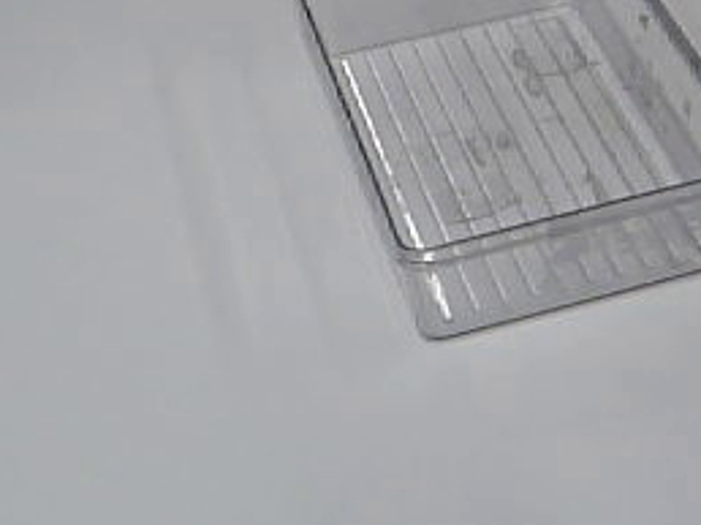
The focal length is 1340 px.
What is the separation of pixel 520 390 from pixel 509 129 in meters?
0.137

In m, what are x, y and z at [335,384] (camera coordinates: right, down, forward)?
(-0.005, 0.043, 0.466)

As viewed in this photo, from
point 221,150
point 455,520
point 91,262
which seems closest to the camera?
point 455,520

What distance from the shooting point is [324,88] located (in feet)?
1.876

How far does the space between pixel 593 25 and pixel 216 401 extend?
0.809 ft

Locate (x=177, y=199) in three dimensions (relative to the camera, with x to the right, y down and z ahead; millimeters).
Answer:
(-68, -24, 541)

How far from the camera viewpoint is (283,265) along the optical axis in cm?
50.9

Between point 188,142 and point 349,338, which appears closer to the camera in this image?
point 349,338

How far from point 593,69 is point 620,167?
6.4 cm

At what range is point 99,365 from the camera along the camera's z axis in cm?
48.4

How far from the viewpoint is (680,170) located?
52.2 centimetres

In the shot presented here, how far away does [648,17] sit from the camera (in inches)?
20.54

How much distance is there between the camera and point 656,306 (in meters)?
0.475

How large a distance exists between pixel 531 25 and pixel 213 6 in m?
0.147

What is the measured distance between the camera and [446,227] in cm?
51.5

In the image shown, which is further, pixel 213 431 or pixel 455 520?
pixel 213 431

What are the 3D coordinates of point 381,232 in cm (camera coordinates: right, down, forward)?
(1.2, -1.1, 50.9)

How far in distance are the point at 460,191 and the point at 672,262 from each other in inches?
3.61

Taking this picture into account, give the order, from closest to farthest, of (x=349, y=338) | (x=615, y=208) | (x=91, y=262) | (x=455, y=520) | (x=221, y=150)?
(x=455, y=520), (x=615, y=208), (x=349, y=338), (x=91, y=262), (x=221, y=150)

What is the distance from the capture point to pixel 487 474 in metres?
0.431

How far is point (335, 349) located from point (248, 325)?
0.115 ft

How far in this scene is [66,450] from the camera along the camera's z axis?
458mm
